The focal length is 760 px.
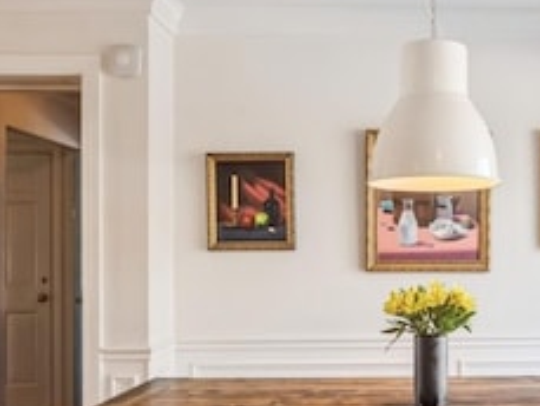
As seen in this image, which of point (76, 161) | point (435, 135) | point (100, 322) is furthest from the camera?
point (76, 161)

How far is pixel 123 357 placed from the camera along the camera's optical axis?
350 cm

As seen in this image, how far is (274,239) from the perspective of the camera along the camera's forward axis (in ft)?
12.2

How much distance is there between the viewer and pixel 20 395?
607 centimetres

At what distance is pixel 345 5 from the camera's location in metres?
3.66

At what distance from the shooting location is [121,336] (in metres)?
3.51

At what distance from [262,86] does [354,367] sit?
1433 mm

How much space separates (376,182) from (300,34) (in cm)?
161

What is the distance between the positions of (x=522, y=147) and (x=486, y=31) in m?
0.59

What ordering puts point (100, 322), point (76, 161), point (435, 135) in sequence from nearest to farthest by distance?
point (435, 135) < point (100, 322) < point (76, 161)

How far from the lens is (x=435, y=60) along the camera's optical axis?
2.28m

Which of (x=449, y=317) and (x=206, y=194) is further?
(x=206, y=194)

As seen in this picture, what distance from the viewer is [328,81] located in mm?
3739

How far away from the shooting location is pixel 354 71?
3716mm

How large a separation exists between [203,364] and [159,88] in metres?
1.32

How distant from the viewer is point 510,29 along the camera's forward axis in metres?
3.59

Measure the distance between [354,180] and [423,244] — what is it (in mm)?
454

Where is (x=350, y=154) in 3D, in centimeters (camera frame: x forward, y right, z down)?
(370, 40, -23)

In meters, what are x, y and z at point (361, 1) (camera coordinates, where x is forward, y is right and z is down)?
(3.58, 0.44, -0.94)

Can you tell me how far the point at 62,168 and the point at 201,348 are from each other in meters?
2.82

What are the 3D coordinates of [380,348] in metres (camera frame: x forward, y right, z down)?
(3.62, 0.54, 0.70)

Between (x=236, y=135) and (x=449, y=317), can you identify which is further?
(x=236, y=135)
